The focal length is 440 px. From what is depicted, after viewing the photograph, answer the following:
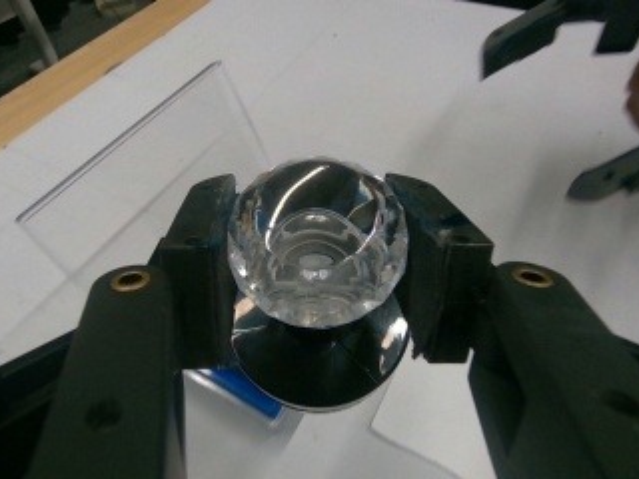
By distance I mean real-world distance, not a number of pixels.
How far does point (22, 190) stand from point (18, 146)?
0.06 meters

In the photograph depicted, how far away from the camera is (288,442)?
204 mm

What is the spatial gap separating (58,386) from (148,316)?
0.02m

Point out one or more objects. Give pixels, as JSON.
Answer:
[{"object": "clear faceted stamp", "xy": [318, 262]}]

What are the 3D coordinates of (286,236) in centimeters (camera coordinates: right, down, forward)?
(-0.7, -0.1, 9.3)

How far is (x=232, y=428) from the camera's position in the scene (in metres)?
0.21

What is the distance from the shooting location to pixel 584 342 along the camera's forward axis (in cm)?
6.5

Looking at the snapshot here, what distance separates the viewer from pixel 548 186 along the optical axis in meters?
0.31

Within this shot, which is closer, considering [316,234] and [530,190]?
[316,234]

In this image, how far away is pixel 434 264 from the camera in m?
0.09

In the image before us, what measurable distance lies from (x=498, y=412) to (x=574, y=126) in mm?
345

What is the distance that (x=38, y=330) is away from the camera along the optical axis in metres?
0.23

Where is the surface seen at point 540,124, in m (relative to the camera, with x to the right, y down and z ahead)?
(0.173, -0.091, 0.354)

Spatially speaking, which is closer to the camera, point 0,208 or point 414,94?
point 0,208

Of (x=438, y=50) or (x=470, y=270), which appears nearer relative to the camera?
(x=470, y=270)

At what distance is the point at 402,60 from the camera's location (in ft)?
1.34

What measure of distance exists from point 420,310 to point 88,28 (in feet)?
7.40

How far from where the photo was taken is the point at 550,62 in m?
0.41
